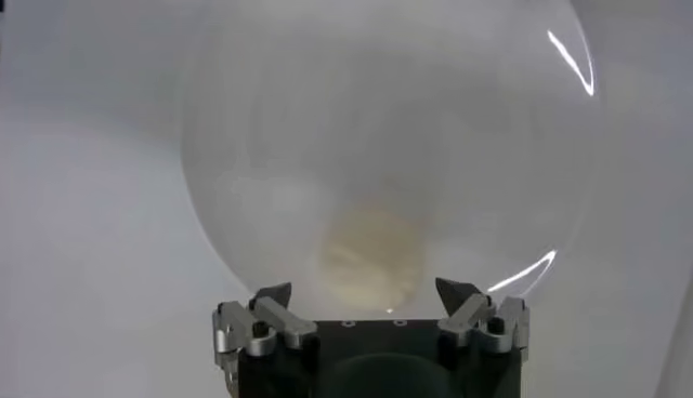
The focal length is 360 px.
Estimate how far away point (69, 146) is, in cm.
25.1
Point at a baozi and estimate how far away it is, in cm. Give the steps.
Pixel: (370, 257)
Edge pixels: (351, 307), (393, 213)
Apparent size = sqrt((393 - 351)^2 + (307 - 213)^2) = 103 px
True size: about 8.3 cm
Depth = focal length * true size / apparent size = 360 * 8.3 / 103 = 29.0 cm
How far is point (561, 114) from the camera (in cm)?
28.0
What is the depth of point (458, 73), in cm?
27.2
